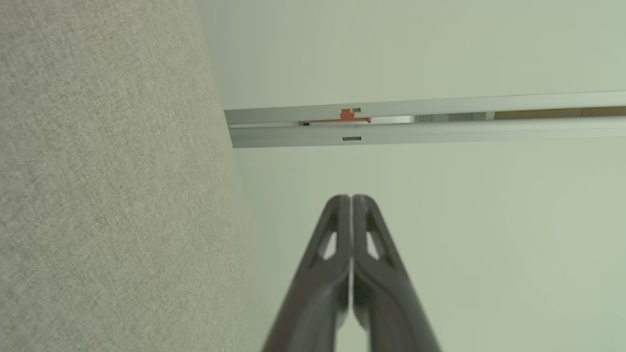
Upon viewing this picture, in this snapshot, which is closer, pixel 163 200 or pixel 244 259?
pixel 163 200

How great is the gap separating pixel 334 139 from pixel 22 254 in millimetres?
615

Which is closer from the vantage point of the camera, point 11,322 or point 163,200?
point 11,322

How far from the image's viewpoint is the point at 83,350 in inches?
7.97

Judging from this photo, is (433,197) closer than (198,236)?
No

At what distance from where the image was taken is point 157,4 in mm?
286

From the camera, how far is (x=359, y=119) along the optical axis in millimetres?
734

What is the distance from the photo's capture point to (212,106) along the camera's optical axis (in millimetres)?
384

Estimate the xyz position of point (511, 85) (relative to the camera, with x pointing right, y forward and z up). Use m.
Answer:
(0.347, 0.677, 0.158)

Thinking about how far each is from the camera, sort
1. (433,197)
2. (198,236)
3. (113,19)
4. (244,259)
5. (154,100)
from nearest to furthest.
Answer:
(113,19), (154,100), (198,236), (244,259), (433,197)

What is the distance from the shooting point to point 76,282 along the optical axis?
0.200 metres

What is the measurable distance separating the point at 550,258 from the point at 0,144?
99.0 cm

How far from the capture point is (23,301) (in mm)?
172

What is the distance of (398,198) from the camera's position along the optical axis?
80.9 centimetres

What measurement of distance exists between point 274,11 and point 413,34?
23.0cm

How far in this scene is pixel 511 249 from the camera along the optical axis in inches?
33.99

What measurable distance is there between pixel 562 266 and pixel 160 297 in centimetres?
92.0

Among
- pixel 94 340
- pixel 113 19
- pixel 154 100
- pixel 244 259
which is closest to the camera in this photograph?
pixel 94 340

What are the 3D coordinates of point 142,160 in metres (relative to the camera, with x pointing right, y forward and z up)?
(-0.106, 0.257, 0.010)

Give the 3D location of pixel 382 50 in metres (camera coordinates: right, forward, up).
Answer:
(0.119, 0.669, 0.212)

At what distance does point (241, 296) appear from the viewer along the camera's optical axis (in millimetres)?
431

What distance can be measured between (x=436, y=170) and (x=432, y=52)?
22.7cm

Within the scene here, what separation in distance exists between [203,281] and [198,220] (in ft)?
0.170
